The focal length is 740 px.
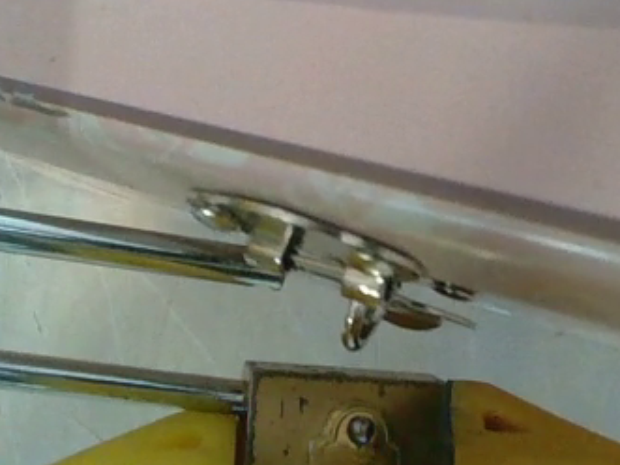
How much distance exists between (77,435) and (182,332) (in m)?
0.03

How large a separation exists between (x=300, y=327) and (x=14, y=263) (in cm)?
7.9

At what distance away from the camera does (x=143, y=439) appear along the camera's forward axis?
3.20 inches

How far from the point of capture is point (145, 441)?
0.08 m

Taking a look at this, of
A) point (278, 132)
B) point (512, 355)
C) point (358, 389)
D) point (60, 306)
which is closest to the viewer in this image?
point (278, 132)

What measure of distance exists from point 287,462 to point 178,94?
0.04 m

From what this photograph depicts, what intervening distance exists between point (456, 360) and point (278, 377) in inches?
2.42

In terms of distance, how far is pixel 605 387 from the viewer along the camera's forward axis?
0.396 ft

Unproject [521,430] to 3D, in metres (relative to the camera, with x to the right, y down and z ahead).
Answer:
(0.023, 0.021, 0.080)

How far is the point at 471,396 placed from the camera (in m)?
0.09

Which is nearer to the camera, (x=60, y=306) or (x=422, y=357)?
(x=422, y=357)

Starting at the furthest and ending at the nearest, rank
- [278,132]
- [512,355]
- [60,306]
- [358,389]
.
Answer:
[60,306] > [512,355] > [358,389] > [278,132]

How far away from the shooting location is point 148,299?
0.532ft

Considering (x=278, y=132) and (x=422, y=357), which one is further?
(x=422, y=357)

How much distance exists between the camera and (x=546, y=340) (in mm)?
126

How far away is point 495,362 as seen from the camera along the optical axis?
0.13 meters

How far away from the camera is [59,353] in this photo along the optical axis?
16.9cm

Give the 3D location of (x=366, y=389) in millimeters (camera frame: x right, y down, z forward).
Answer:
(6, 16, 79)

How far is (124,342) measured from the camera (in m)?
0.16

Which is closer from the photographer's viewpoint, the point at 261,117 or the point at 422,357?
the point at 261,117

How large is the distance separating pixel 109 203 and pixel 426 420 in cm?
11.3

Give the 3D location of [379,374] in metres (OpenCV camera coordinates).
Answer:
(0.008, 0.015, 0.082)
